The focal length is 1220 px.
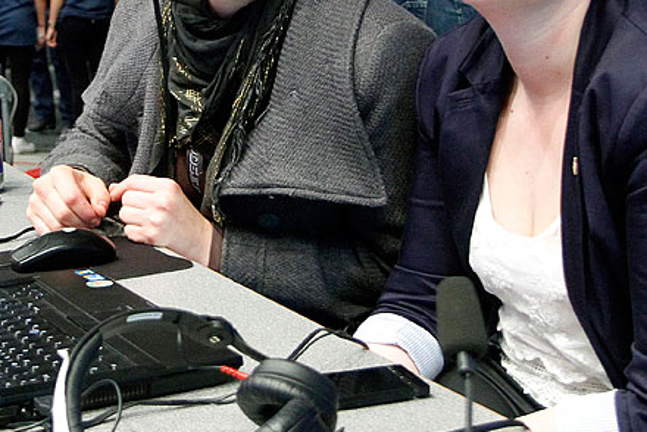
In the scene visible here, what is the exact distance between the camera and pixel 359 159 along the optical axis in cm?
164

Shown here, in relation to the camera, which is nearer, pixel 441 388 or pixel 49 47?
pixel 441 388

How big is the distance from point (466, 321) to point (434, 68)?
0.68m

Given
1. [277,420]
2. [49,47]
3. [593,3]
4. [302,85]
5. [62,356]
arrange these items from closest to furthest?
1. [277,420]
2. [62,356]
3. [593,3]
4. [302,85]
5. [49,47]

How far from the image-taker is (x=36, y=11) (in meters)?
6.83

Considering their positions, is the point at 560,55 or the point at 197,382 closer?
the point at 197,382

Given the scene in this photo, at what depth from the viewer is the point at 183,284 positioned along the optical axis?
1538 mm

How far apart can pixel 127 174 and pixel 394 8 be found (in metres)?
0.53

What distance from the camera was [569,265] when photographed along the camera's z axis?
139 centimetres

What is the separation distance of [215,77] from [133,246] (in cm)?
27

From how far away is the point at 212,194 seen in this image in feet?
5.63

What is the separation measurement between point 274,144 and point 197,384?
0.52 meters

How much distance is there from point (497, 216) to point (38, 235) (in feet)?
1.99

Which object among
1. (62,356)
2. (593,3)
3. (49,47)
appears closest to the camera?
(62,356)

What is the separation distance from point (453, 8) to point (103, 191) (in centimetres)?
113

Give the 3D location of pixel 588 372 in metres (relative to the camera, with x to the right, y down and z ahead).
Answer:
(0.31, 0.18, 1.46)

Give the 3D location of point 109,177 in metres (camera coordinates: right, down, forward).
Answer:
(-0.34, -0.06, 1.91)

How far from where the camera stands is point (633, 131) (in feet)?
4.21

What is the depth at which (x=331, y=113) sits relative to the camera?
5.37 ft

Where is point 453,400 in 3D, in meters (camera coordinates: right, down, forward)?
(0.13, 0.18, 1.20)

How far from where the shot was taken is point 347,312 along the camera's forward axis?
1680 mm

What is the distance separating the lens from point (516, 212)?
1491 millimetres

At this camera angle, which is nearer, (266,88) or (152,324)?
(152,324)
